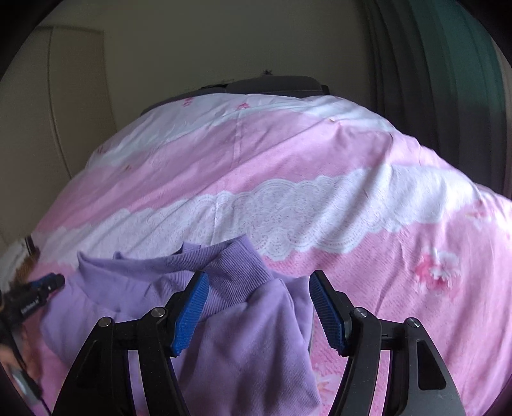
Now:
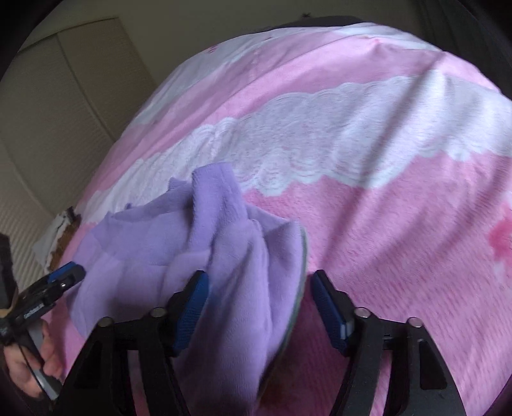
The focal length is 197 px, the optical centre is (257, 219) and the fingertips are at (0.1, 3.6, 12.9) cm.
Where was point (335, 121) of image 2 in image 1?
[316, 209]
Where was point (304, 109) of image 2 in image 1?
[292, 197]
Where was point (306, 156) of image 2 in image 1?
[299, 233]
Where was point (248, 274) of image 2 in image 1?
[283, 316]
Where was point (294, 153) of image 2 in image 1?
[290, 231]
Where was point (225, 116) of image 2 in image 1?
[223, 189]
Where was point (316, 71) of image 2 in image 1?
[295, 158]
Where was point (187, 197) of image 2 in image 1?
[205, 261]
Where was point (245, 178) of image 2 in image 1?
[256, 247]
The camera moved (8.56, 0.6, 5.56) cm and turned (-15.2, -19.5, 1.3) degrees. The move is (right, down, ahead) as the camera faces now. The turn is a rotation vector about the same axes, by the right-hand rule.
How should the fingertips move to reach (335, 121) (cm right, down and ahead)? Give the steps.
Match in image 1: (316, 209)
Lens distortion: too large to triangulate
Depth ≈ 13.7 cm
Right of the camera ≈ 6.3 cm
Down from the camera ≈ -8.0 cm
Offset = (right, down, depth) − fingertips = (6.3, -8.0, 13.7) − (0.1, 3.6, 12.9) = (6.2, -11.6, 0.8) cm
Is that point where the fingertips would close? no
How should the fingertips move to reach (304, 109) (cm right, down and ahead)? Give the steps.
Match in image 1: (292, 197)
Lens distortion: too large to triangulate
Depth ≈ 16.4 cm
Right of the camera ≈ 4.5 cm
Down from the camera ≈ -10.6 cm
Offset = (right, down, depth) − fingertips = (4.5, -10.6, 16.4) − (0.1, 3.6, 12.9) = (4.4, -14.2, 3.5) cm
Is that point where the fingertips would close? no
